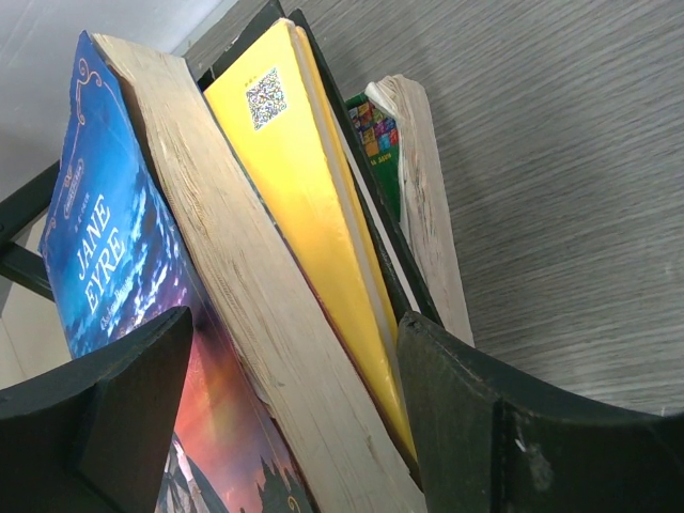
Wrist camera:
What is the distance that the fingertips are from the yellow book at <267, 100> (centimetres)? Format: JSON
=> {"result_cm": 8.2}
